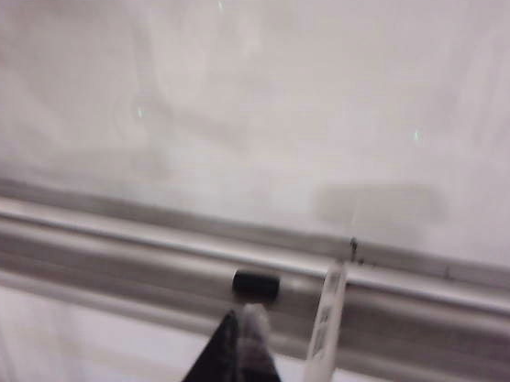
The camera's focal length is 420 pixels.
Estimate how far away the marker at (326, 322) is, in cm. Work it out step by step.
Real size ≈ 1.5 cm
Endpoints: (315, 321), (339, 325)
Apparent size = √((339 - 315)² + (325 - 321)²) = 24 px
Depth = focal length × real size / apparent size = 420 × 1.5 / 24 = 26.2 cm
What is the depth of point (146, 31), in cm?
27.0
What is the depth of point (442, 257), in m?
0.284
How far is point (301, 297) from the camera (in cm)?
30.1
